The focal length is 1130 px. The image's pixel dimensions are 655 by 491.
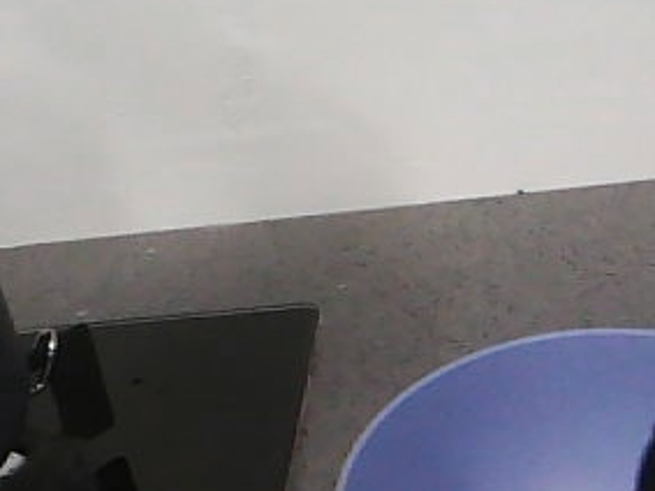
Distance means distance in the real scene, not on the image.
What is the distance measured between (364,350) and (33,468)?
0.407 m

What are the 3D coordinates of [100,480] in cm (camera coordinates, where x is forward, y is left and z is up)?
(45.3, 8.9, -9.2)

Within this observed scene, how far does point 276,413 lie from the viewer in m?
0.472

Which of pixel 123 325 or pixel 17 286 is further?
pixel 17 286

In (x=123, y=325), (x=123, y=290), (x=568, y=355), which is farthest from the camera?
(x=123, y=290)

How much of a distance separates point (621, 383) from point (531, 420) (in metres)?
0.033

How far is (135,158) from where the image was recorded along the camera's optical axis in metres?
0.625

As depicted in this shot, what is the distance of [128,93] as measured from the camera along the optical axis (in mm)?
605

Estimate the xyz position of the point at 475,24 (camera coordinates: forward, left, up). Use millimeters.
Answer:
(574, -76, 113)

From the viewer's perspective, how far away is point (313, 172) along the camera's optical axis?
2.041 feet

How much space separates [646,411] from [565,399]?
0.087 ft

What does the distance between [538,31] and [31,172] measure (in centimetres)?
28.6

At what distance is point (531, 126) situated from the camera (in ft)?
1.972

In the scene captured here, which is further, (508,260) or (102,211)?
(102,211)

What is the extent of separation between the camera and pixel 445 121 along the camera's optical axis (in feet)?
1.977

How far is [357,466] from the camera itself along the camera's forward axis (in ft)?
1.120

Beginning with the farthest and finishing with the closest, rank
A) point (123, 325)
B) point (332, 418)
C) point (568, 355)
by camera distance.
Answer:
1. point (123, 325)
2. point (332, 418)
3. point (568, 355)

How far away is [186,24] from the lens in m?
0.583

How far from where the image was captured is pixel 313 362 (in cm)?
50.7

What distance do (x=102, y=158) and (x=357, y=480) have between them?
0.337 meters

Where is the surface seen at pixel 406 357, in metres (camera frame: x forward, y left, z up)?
(0.500, -0.035, -0.049)

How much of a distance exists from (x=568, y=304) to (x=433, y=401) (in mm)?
163

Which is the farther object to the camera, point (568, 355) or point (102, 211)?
point (102, 211)
